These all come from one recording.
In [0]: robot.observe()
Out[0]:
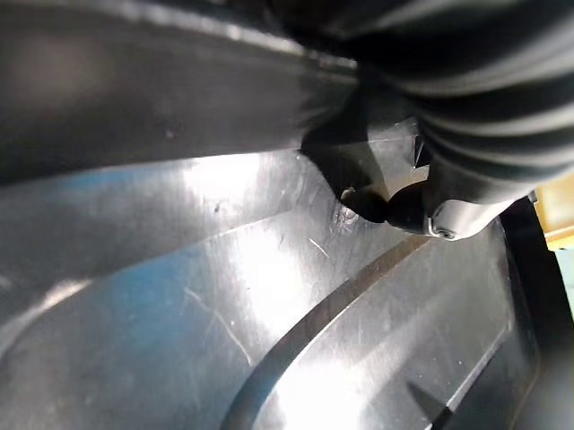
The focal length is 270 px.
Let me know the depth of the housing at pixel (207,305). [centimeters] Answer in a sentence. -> It's about 7.0 centimetres away.
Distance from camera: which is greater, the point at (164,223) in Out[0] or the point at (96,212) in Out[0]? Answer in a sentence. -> My answer is the point at (164,223) in Out[0].
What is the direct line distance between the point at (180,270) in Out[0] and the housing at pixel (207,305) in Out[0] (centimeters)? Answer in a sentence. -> The distance is about 1.2 centimetres.
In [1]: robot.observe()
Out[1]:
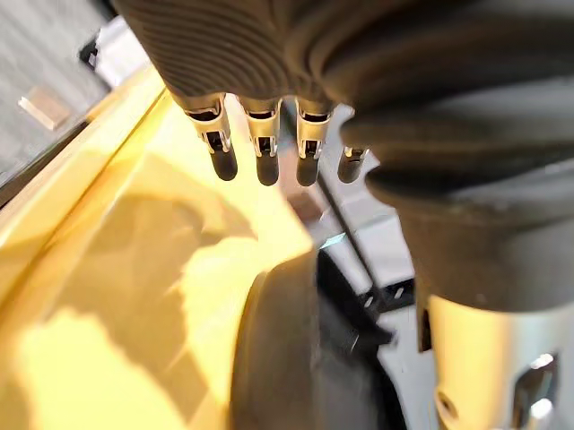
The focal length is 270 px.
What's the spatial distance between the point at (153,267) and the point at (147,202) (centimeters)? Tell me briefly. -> Close to 2.8 centimetres.
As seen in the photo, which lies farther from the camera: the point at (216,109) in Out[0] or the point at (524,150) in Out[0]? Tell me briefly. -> The point at (216,109) in Out[0].
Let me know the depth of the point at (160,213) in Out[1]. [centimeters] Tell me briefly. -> 11.7 centimetres, roughly.
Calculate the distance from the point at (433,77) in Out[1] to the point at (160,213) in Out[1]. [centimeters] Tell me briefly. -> Somewhere around 10.9 centimetres.
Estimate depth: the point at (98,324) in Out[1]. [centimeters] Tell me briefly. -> Close to 7.9 centimetres.
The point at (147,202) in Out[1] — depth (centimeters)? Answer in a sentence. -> I'd estimate 11.2 centimetres.
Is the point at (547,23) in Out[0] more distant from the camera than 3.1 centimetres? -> Yep.
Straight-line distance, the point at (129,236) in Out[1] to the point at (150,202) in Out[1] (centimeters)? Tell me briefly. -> About 2.0 centimetres apart.
